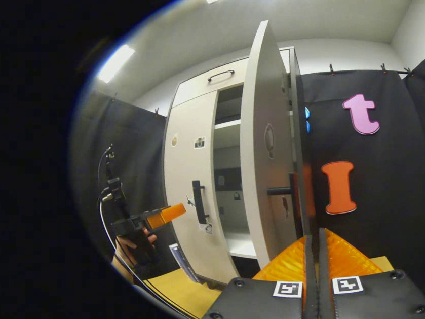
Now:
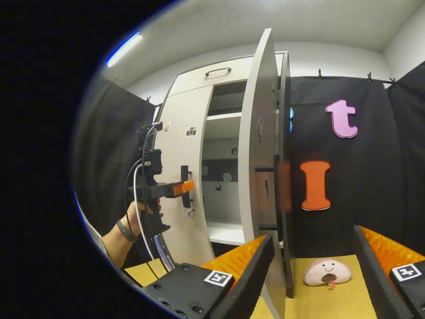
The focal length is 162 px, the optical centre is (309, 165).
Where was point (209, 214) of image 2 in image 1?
[230, 225]
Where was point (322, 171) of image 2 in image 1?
[346, 171]
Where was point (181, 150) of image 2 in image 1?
[191, 163]
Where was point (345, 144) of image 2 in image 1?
[368, 141]
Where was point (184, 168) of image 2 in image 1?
[195, 183]
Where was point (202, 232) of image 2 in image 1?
[221, 248]
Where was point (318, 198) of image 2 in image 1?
[343, 200]
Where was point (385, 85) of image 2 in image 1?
[401, 76]
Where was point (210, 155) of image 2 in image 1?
[226, 164]
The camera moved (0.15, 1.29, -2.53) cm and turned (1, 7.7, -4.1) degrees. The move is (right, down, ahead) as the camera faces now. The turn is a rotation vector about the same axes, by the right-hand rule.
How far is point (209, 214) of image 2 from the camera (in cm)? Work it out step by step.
Same point in image 1: (230, 225)
Lens distortion: too large to triangulate
Estimated depth ≈ 31.5 cm
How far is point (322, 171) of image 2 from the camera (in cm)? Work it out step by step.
Same point in image 1: (346, 171)
Lens distortion: small
Without the rotation = (346, 171) rotated by (-1, -7.7, 4.1) degrees = (323, 175)
Disparity in y = 175 − 171 = 4 px, too small to triangulate
Estimated depth ≈ 43.3 cm
